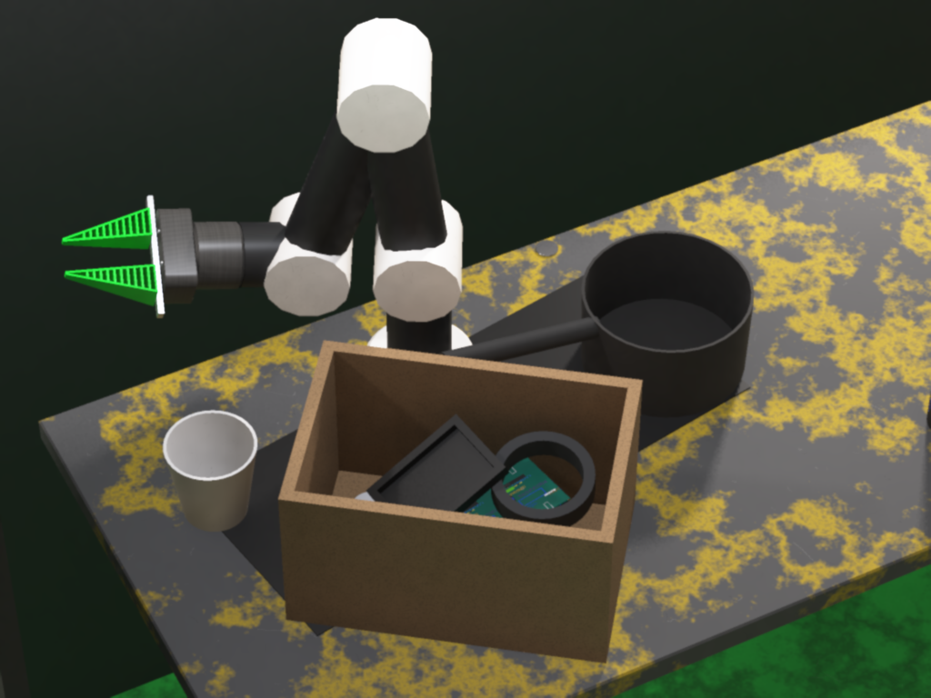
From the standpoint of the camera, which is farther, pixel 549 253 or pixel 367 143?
pixel 549 253

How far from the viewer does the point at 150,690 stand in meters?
3.815

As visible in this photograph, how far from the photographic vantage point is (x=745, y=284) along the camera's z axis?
9.897 ft

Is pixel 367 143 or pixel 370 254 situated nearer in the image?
pixel 367 143

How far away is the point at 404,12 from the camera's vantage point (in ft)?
10.700

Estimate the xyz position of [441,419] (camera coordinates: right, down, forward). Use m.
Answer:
(-0.023, 0.067, 2.871)

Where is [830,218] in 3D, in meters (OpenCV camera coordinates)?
(0.384, -0.137, 3.203)

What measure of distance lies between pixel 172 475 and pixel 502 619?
345mm

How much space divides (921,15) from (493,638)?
48.28 inches

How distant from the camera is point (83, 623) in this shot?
368.7 cm

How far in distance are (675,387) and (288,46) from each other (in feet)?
1.917

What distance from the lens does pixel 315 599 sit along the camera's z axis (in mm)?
2795

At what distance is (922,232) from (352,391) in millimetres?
689

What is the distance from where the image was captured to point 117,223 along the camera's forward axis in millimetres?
2941

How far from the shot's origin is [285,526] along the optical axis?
8.949 feet

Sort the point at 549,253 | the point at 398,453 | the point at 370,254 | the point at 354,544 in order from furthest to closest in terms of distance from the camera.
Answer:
the point at 370,254 → the point at 549,253 → the point at 398,453 → the point at 354,544

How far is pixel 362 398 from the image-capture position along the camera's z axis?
2.869 m
